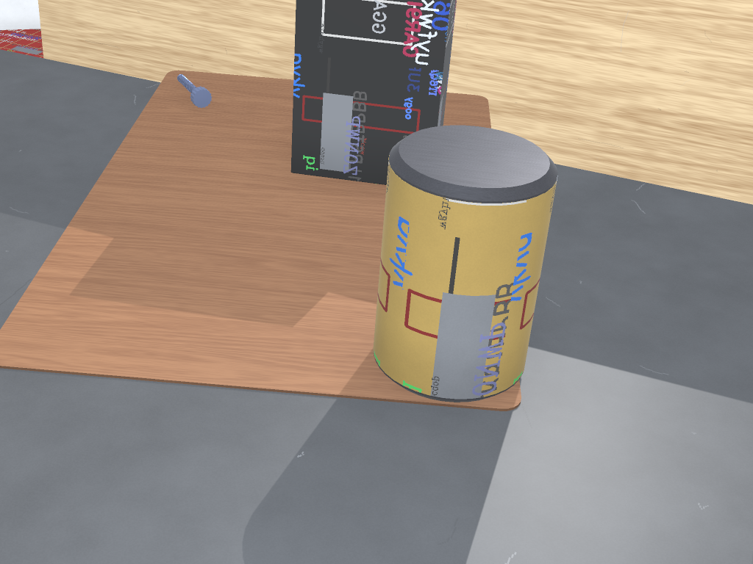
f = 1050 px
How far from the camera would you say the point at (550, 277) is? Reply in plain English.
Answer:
Somewhere near 596mm.
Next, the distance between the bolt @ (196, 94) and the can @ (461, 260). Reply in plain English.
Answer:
Roughly 381mm in a straight line.
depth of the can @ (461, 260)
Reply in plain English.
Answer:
It's roughly 444mm from the lens.
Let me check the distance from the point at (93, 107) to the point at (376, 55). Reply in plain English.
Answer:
It comes to 240mm.
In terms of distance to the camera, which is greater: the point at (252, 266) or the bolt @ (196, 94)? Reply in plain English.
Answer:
The farther one is the bolt @ (196, 94).
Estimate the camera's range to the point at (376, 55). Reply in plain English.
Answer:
Its depth is about 637mm.
